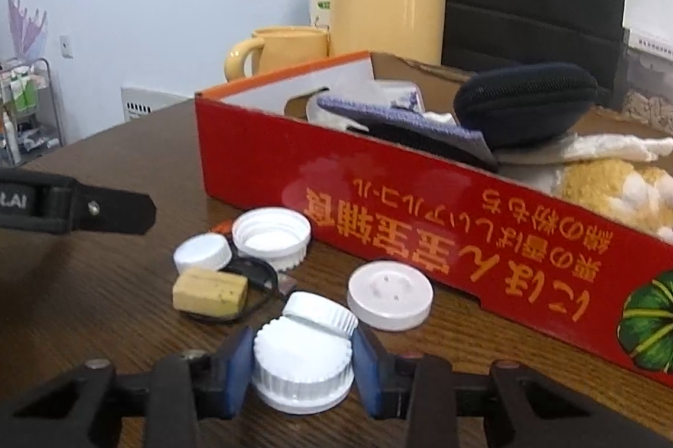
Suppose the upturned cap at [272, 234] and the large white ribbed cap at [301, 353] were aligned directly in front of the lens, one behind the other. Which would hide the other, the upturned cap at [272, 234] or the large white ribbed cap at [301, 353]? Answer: The large white ribbed cap
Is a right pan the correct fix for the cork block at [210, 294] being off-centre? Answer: No
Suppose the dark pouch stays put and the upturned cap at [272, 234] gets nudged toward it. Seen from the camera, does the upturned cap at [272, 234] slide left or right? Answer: Right
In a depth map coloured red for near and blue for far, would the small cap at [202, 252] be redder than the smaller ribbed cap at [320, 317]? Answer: No
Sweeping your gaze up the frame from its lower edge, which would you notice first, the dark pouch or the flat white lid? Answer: The flat white lid
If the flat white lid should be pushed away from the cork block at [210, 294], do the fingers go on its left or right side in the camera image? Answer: Left
